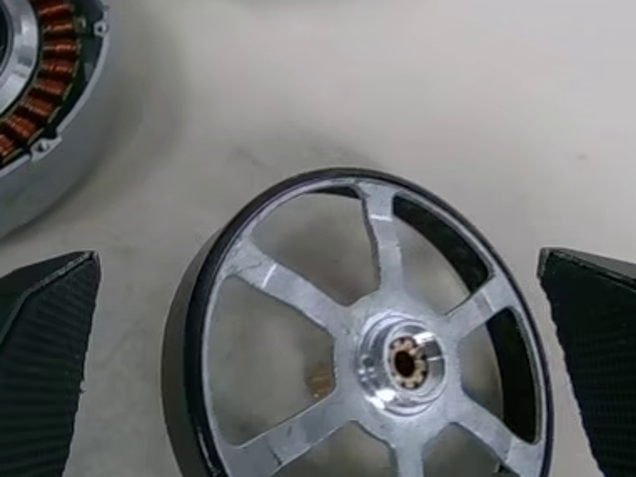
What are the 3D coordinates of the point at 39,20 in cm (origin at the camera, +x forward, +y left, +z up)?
(14.6, 6.6, 5.1)

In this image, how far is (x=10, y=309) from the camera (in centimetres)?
7.1

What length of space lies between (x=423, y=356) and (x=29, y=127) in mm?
94

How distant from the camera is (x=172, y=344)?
0.381ft

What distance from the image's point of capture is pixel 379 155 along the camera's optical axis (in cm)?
17.7

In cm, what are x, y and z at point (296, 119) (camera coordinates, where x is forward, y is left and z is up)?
(17.4, 0.6, 3.2)

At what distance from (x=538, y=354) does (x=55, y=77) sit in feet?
0.403

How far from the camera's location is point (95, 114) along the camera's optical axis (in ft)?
0.452

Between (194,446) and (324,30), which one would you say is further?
(324,30)

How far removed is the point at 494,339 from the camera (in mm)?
157

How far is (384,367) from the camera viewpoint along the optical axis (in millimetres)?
124

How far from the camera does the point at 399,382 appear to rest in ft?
0.411

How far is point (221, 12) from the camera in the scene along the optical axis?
0.181m

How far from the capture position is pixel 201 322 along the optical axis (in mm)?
114

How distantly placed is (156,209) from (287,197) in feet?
0.136

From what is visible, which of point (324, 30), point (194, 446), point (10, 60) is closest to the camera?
point (194, 446)

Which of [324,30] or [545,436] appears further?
[324,30]

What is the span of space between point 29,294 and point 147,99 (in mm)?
101

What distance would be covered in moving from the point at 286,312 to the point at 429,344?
3.7 centimetres

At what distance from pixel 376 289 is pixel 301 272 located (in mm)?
31

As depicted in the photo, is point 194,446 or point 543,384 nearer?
point 194,446

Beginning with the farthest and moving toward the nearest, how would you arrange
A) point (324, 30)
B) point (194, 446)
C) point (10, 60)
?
point (324, 30) > point (10, 60) > point (194, 446)

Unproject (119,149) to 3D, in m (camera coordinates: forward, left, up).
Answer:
(0.159, 0.049, 0.022)
